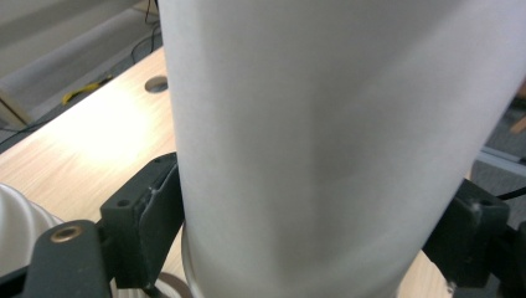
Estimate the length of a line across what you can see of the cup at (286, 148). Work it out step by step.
True span ~ 6.6 cm
Endpoints: (178, 148), (480, 148)
Apparent span = 480 - 178 = 302 px
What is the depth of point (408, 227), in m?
0.062
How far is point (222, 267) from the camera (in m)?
0.069
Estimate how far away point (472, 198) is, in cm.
6.7
